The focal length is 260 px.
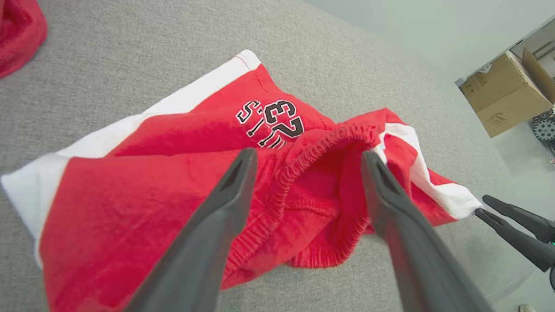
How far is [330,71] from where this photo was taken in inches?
11.83

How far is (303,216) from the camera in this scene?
0.503ft

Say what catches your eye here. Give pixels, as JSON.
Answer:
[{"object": "elastic waistband", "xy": [322, 142]}]

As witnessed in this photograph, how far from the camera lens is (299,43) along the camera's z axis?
0.297 m

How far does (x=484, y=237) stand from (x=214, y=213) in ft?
1.317

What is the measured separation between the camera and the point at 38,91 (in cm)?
15.3

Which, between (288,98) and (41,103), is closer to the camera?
(41,103)

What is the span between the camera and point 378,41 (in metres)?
0.438

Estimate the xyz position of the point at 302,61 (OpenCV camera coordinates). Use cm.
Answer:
(2.9, -10.6, 28.3)

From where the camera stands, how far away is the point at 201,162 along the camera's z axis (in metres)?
0.151

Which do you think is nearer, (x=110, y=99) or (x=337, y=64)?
(x=110, y=99)

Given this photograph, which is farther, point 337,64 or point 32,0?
point 337,64

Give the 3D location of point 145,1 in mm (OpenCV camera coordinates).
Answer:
(-110, -129, 216)

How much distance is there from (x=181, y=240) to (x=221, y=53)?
197 millimetres

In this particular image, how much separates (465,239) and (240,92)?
0.326 metres

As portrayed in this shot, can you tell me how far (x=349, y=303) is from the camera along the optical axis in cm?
19.9

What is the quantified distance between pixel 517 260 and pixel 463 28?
75.6 centimetres

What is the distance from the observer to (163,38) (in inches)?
8.17
